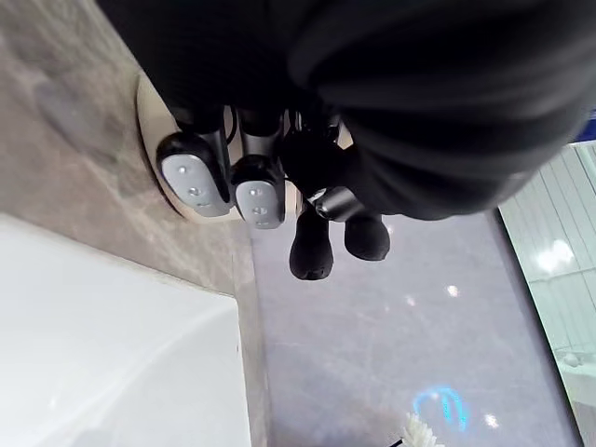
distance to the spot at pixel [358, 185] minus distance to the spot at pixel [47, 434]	-23 millimeters
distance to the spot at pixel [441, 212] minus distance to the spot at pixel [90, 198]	-47 millimeters
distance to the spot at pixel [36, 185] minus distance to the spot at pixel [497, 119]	53 millimeters
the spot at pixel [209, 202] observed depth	111 millimeters
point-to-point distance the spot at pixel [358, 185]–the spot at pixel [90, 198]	116 millimeters
